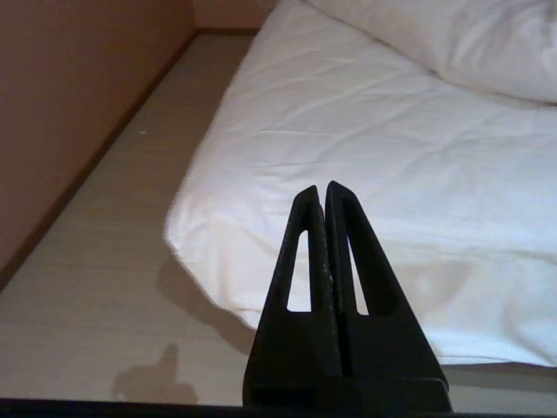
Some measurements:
Could you work out the distance between the duvet at [527, 47] and the spot at pixel [466, 249]? Tell me briefly.
distance from the duvet at [527, 47] to the spot at pixel [466, 249] is roughly 33 centimeters
I need to know if the duvet at [527, 47] is closer than 30 centimeters to the camera.
No.
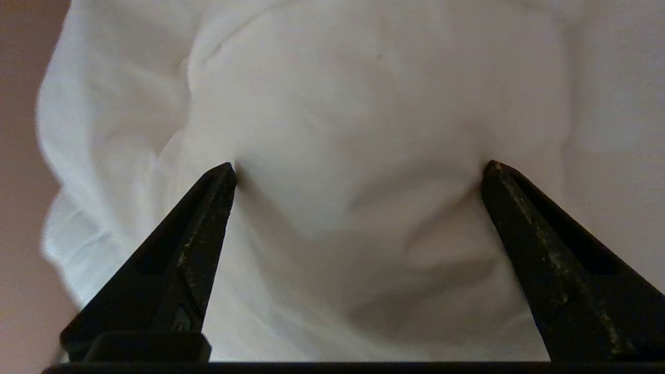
Could you work out the distance between the spot at pixel [83, 263] and the spot at pixel [168, 145]? Tell me briefly.
distance from the spot at pixel [83, 263] to the spot at pixel [168, 145] is roughly 55 centimeters
I need to know if the spot at pixel [115, 66] is closer than 20 centimeters to the camera.
No.
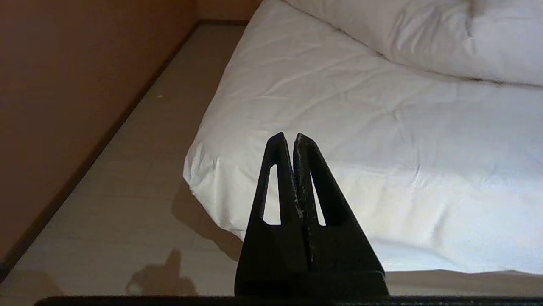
Could you work out the distance between the bare mattress at [360, 128] and the duvet at [445, 38]? Tell me briefly.
distance from the bare mattress at [360, 128] to the duvet at [445, 38] is roughly 28 centimeters
I need to know if the bare mattress at [360, 128] is closer than 30 centimeters to the camera.
No.
